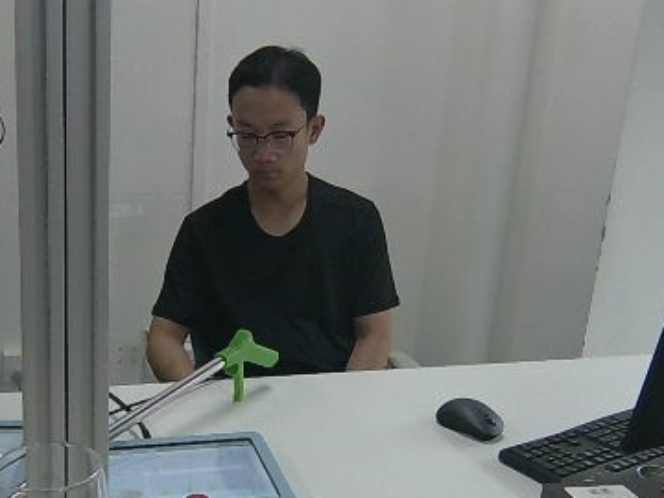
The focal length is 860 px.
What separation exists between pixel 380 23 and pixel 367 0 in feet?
0.258

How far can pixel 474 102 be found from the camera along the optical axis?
108.58 inches

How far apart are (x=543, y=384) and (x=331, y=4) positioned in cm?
154.4

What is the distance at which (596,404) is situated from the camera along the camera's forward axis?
146.8 centimetres

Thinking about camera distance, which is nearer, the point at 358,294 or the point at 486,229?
the point at 358,294

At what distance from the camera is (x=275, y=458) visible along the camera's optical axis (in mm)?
1159

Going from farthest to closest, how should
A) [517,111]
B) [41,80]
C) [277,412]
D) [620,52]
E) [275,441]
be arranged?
[517,111]
[620,52]
[277,412]
[275,441]
[41,80]

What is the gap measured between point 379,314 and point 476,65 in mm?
1185

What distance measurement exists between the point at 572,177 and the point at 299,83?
3.362 ft

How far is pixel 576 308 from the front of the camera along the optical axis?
7.991 feet

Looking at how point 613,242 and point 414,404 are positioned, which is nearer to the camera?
point 414,404

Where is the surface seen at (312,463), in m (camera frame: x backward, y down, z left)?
(-1.156, 0.294, 0.026)

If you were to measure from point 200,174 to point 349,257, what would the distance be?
0.926 m

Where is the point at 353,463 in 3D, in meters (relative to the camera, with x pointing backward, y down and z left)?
(-1.168, 0.296, -0.030)

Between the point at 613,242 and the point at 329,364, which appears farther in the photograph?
the point at 613,242

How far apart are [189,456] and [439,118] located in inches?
78.74

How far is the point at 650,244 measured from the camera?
7.947 feet

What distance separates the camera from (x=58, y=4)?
0.551m

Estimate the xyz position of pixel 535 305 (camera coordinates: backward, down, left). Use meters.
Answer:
(-2.562, 0.167, -0.596)

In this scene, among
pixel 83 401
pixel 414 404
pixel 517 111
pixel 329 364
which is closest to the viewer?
pixel 83 401

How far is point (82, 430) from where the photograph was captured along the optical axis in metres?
0.617

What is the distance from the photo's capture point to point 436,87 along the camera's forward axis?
285.6 cm

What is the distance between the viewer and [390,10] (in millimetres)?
2746
